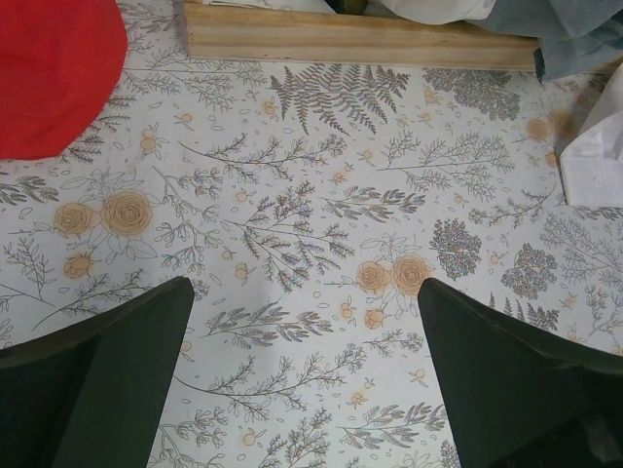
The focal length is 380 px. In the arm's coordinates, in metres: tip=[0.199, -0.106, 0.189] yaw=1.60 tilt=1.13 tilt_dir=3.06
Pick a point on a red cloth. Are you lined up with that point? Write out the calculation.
Red cloth: at (63, 48)
Where the gripper would land if lowered vertically: (257, 311)
Error right in the image ≈ -0.169 m
Error up in the image ≈ 0.205 m
Image right, in the arm's axes = (cos(yaw), sin(yaw)) = (cos(1.60), sin(1.60)) = (-0.029, 1.000)
Image up, in the arm's axes = (-sin(yaw), cos(yaw)) = (-1.000, -0.029)
Move = error right · image right + error up · image up = -0.169 · (-0.029, 1.000) + 0.205 · (-1.000, -0.029) = (-0.200, -0.175) m
New position = tip + move = (0.199, -0.106) + (-0.200, -0.175) = (-0.001, -0.281) m
Length of the move = √((-0.200)² + (-0.175)²) = 0.266 m
Lined up (within 0.02 m)? 0.266 ≥ 0.02, so no
